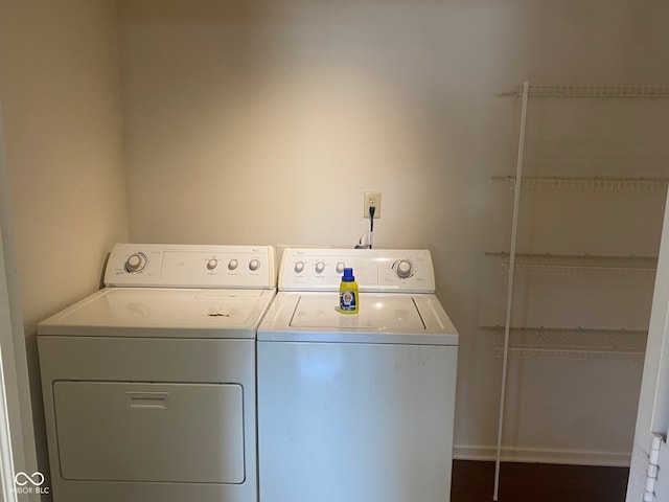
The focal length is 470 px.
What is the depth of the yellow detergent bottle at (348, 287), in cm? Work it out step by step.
Endpoints: (348, 267), (349, 313)
Real span: about 16.1 cm
Apparent span = sqrt((349 - 348)^2 + (313 - 267)^2) = 46 px
Distance = focal length * real span / apparent span = 470 * 16.1 / 46 = 164.5 cm
